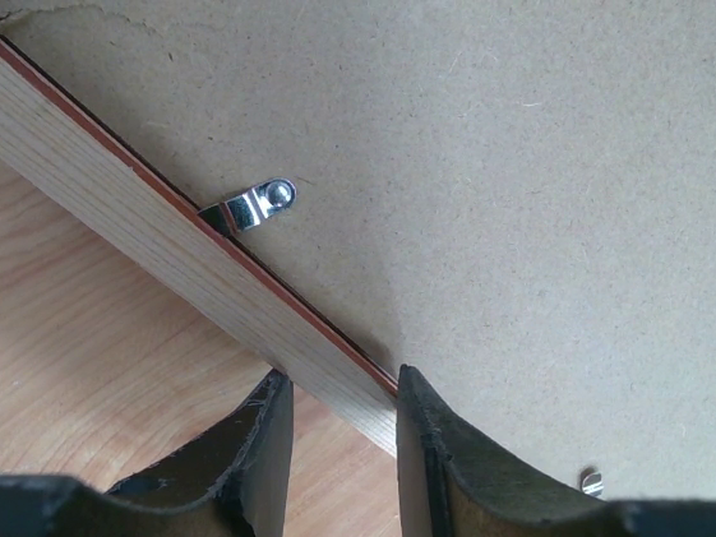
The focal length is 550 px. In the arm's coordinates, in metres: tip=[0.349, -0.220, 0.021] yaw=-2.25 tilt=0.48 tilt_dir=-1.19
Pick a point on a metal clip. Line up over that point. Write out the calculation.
Metal clip: pixel (239, 213)
Spot straight below the gripper: (343, 372)
Gap right in the image ≈ -0.024 m
Gap up in the image ≈ 0.045 m
Image right, in the arm's axes = (cos(yaw), sin(yaw)) = (cos(-2.25), sin(-2.25)) = (-0.628, -0.778)
Image up, in the arm's axes = (-sin(yaw), cos(yaw)) = (0.778, -0.628)
Move = gap right × image right + gap up × image up = -0.024 × (-0.628, -0.778) + 0.045 × (0.778, -0.628) = (0.050, -0.010) m
New position = tip + move = (0.349, -0.220) + (0.050, -0.010) = (0.399, -0.230) m
Distance to move = √(0.050² + (-0.010)²) = 0.051 m
Lined up before moving (within 0.02 m)? 0.051 ≥ 0.02, so no
